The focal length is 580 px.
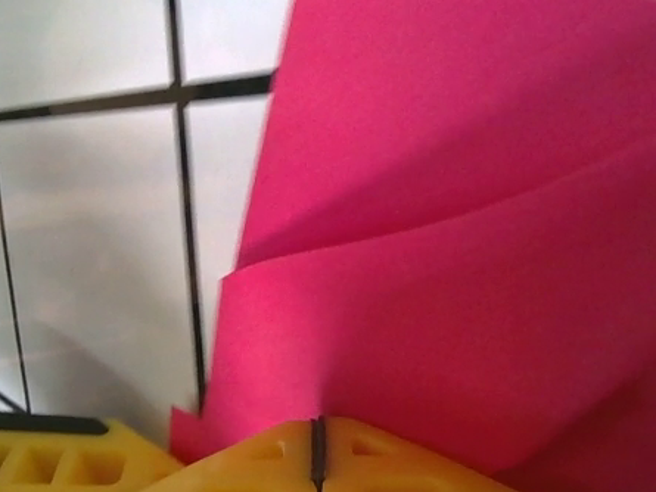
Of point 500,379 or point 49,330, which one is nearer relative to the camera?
point 500,379

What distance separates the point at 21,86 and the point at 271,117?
0.099m

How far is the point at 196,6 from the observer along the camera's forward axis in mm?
104

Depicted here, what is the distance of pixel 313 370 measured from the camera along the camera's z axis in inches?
3.68

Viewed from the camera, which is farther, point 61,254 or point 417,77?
point 61,254

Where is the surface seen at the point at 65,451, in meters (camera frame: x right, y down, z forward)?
(-0.056, 0.044, 0.122)

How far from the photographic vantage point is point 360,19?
0.081 metres

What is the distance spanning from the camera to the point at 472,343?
0.075m

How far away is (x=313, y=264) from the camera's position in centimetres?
8.9

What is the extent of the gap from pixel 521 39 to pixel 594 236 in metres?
0.024

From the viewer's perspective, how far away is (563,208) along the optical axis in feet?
0.214

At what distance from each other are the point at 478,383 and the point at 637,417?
18 millimetres

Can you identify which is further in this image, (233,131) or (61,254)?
(61,254)

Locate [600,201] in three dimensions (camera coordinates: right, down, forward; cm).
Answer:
(2.9, -0.5, 6.3)

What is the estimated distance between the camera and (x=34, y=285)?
6.80 inches

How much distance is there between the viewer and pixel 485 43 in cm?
7.0

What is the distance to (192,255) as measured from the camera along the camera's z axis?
0.385ft

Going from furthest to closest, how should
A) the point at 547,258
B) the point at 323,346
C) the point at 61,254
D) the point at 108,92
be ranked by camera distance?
the point at 61,254
the point at 108,92
the point at 323,346
the point at 547,258

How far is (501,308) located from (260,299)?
42mm

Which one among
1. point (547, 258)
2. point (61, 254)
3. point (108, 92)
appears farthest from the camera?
point (61, 254)

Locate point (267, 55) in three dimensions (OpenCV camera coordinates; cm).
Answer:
(-1.0, -3.1, 9.4)

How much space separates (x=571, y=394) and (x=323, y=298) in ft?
0.120

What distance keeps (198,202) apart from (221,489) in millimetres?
59
